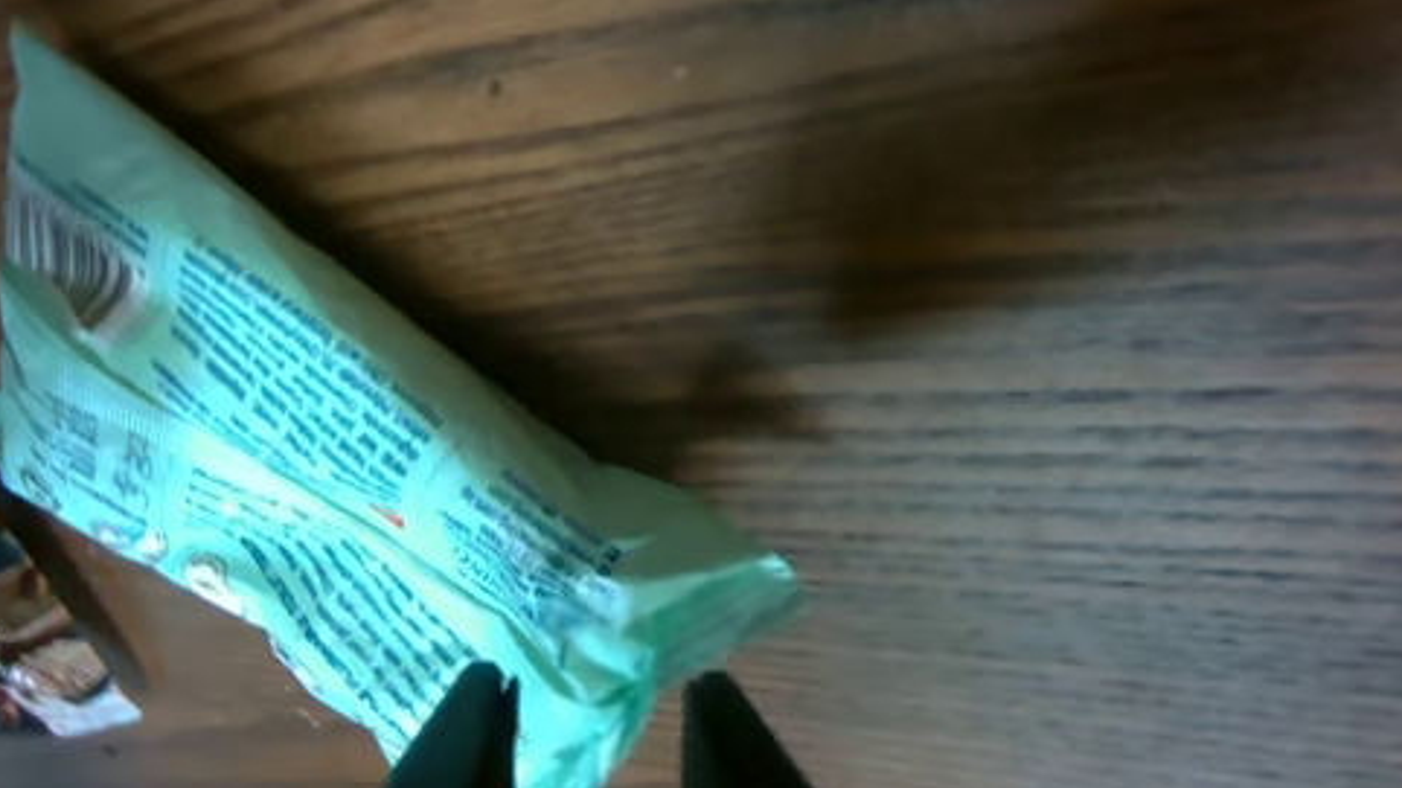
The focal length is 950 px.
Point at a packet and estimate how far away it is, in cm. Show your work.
Position in the image: (231, 417)
Edge pixels: (3, 252), (649, 714)
Size in pixels = sqrt((649 - 3)**2 + (714 - 252)**2) = 794 px
Physical size ~ 11.0 cm
Depth = focal length * physical size / size in pixels = 950 * 11.0 / 794 = 13.2 cm
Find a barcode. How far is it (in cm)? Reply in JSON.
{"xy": [56, 245], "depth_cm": 12.7}
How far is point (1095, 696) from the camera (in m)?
0.123
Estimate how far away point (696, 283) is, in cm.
11.7
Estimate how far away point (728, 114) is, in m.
0.105
